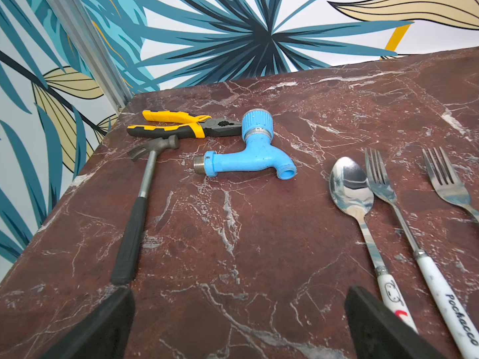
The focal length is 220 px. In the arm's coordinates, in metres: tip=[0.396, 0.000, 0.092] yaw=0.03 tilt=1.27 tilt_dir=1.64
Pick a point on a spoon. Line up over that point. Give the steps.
Spoon: pixel (353, 196)
Where the gripper would land: (255, 339)
Error right in the image ≈ 0.093 m
Error up in the image ≈ 0.091 m
Image right, in the arm's axes = (cos(yaw), sin(yaw)) = (cos(0.03), sin(0.03)) = (1.000, 0.030)
Image up, in the arm's axes = (-sin(yaw), cos(yaw)) = (-0.030, 1.000)
Move = error right × image right + error up × image up = 0.093 × (1.000, 0.030) + 0.091 × (-0.030, 1.000) = (0.090, 0.094) m
New position = tip + move = (0.396, 0.000) + (0.090, 0.094) = (0.486, 0.094) m
Distance to move = √(0.090² + 0.094²) = 0.130 m
Already lined up (within 0.02 m)? 0.130 ≥ 0.02, so no
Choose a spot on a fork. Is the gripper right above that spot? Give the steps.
Fork: pixel (450, 188)
Where the gripper would land: (255, 339)
Error right in the image ≈ 0.178 m
Error up in the image ≈ 0.096 m
Image right, in the arm's axes = (cos(yaw), sin(yaw)) = (cos(0.03), sin(0.03)) = (1.000, 0.030)
Image up, in the arm's axes = (-sin(yaw), cos(yaw)) = (-0.030, 1.000)
Move = error right × image right + error up × image up = 0.178 × (1.000, 0.030) + 0.096 × (-0.030, 1.000) = (0.175, 0.101) m
New position = tip + move = (0.396, 0.000) + (0.175, 0.101) = (0.571, 0.101) m
Distance to move = √(0.175² + 0.101²) = 0.202 m
Lined up (within 0.02 m)? 0.202 ≥ 0.02, so no
